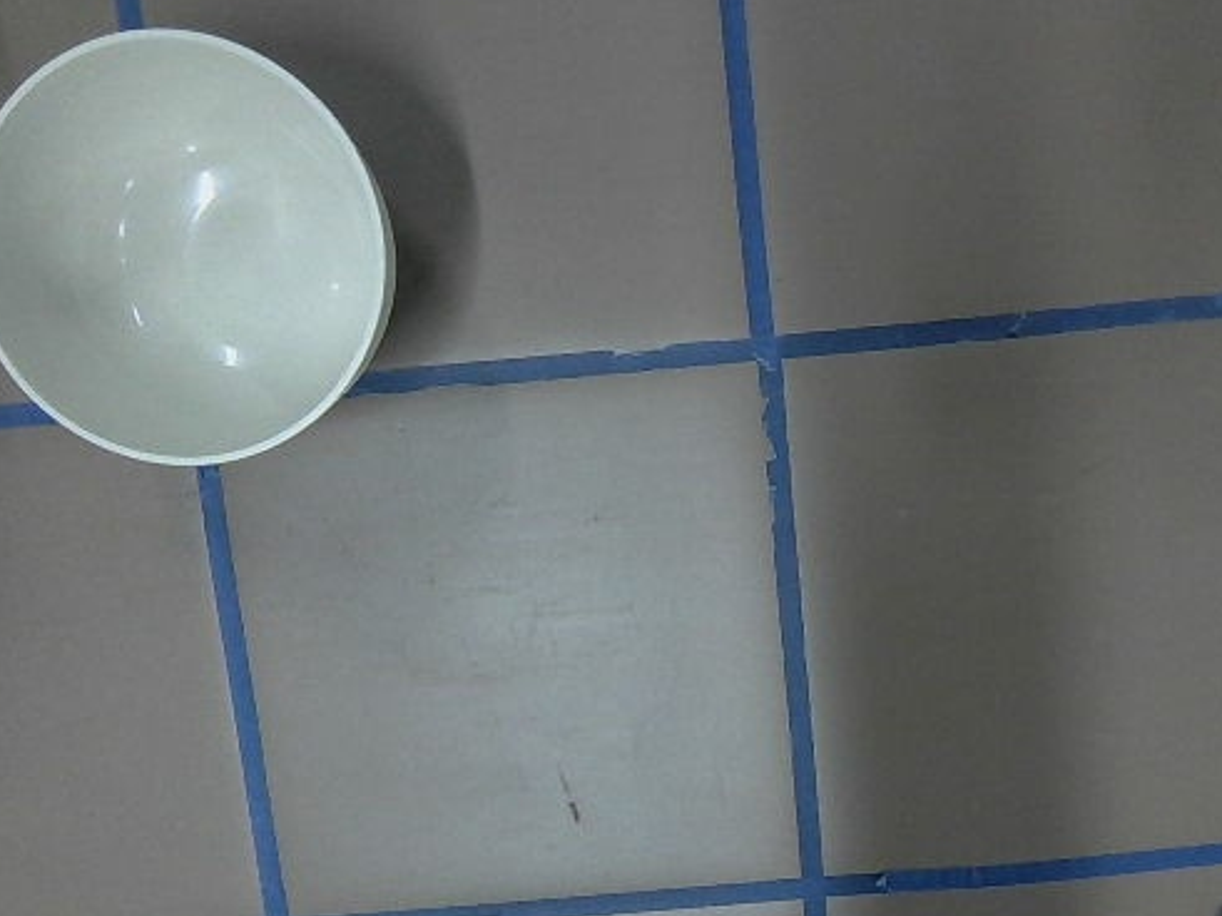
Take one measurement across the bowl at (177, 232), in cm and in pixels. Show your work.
Actual size ≈ 15.0 cm
Edges: (2, 361), (344, 133)
Size in pixels = √((344 - 2)² + (361 - 133)²) = 411 px
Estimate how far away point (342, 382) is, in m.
0.415
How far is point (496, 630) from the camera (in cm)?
49.8
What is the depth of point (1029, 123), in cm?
46.3
